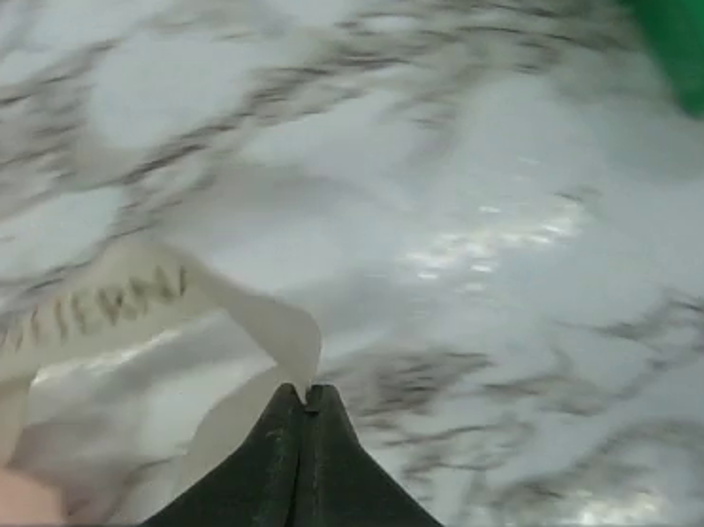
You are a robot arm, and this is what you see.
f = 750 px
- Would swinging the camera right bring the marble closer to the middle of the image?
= yes
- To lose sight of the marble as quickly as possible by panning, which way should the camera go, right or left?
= left
